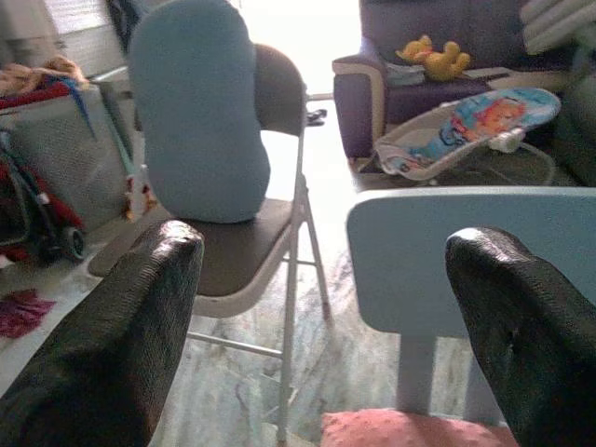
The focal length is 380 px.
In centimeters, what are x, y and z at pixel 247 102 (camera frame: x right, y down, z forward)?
(-10.6, -23.3, 72.8)

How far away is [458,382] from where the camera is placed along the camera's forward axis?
856 millimetres

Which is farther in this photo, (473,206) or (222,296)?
(222,296)

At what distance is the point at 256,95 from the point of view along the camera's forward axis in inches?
29.48

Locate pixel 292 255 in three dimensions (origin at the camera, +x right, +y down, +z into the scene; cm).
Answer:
(-1.9, 6.4, 77.2)

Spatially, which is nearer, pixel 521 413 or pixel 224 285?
pixel 521 413

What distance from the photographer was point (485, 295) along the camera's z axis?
0.270ft

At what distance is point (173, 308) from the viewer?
8.0cm

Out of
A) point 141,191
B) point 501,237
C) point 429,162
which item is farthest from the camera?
point 429,162

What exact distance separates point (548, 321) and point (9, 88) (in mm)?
1716

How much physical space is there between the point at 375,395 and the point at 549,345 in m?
0.90

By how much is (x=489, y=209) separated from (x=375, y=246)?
4.78 inches

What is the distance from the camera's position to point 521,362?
0.07 m

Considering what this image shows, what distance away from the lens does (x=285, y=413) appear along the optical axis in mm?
817

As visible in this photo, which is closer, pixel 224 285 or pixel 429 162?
pixel 224 285

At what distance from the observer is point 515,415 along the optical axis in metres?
0.07

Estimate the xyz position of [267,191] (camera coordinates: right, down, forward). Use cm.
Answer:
(-7.4, -7.0, 81.3)

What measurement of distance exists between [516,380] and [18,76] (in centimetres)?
172.1

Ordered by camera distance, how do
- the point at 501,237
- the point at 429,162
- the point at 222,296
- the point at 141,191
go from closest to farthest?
the point at 501,237 < the point at 222,296 < the point at 141,191 < the point at 429,162

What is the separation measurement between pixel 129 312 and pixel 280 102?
28.60 inches

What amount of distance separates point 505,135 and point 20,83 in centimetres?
167.6

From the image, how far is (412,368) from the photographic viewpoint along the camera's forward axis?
1.606 ft

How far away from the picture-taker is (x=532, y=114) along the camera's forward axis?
1.32m
